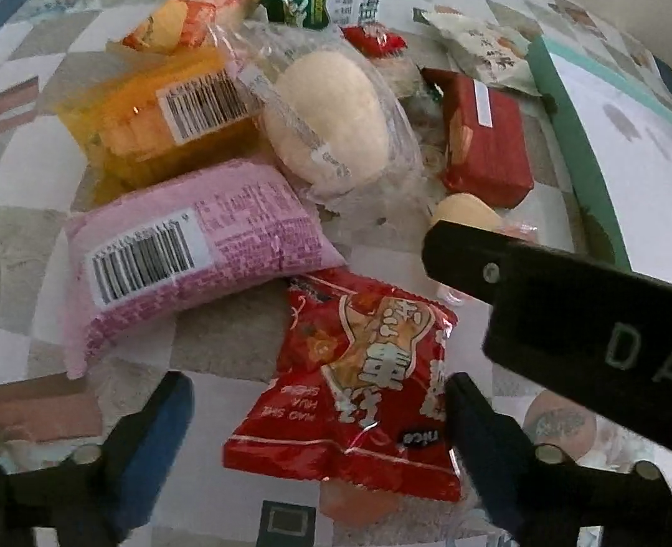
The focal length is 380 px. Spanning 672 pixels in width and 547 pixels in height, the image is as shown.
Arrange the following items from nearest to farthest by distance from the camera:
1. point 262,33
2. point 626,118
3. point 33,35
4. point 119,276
1. point 119,276
2. point 262,33
3. point 33,35
4. point 626,118

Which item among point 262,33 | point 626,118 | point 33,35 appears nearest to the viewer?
point 262,33

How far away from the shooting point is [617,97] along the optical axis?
0.267 meters

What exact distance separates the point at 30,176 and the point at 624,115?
0.470 meters

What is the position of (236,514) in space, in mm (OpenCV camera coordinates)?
(-35, 87, 115)

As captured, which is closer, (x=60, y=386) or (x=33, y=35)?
(x=60, y=386)

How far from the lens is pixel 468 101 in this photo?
0.566 ft

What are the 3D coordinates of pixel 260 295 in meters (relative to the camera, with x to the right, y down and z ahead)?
(-0.030, 0.009, 0.149)

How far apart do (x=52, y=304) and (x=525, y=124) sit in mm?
290

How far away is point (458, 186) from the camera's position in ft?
0.566

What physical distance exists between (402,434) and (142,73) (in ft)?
0.537

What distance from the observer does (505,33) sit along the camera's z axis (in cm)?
27.2

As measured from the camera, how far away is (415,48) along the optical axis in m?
0.231

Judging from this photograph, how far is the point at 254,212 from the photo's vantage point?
0.123 meters

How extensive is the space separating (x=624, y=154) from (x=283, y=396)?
0.323m

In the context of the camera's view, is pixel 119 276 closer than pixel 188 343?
Yes

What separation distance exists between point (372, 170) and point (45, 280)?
0.475 feet

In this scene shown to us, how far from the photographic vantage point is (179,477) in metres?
0.117

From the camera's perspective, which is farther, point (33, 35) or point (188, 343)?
point (33, 35)

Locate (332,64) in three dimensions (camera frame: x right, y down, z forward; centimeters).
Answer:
(0.0, -7.8, 12.8)

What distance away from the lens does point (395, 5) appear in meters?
0.253

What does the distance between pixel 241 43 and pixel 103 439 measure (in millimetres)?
158

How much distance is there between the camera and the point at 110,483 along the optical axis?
0.189 feet
